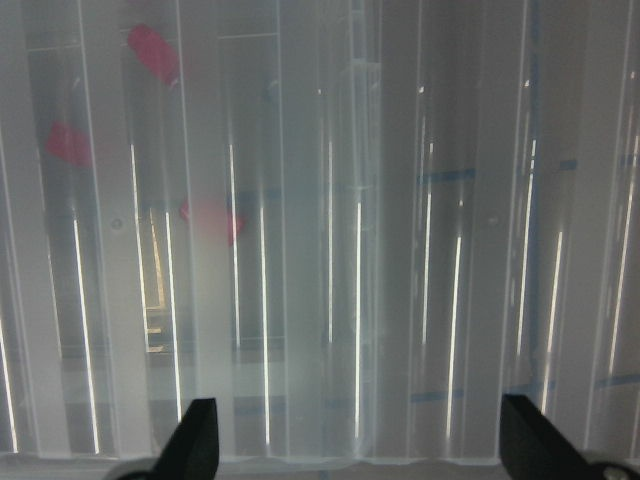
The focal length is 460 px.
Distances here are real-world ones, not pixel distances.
the spot at (158, 51) → the spot at (578, 293) length: 47.2 cm
estimated depth of the spot at (558, 294): 49.1 cm
camera range to the spot at (512, 429): 13.7 cm
the spot at (121, 158) / the spot at (558, 294) distance: 44.7 cm
the spot at (578, 293) distance from viewpoint: 49.1 cm
more remote of the spot at (121, 158) and the spot at (451, 342): the spot at (451, 342)
estimated depth of the spot at (158, 51): 38.2 cm
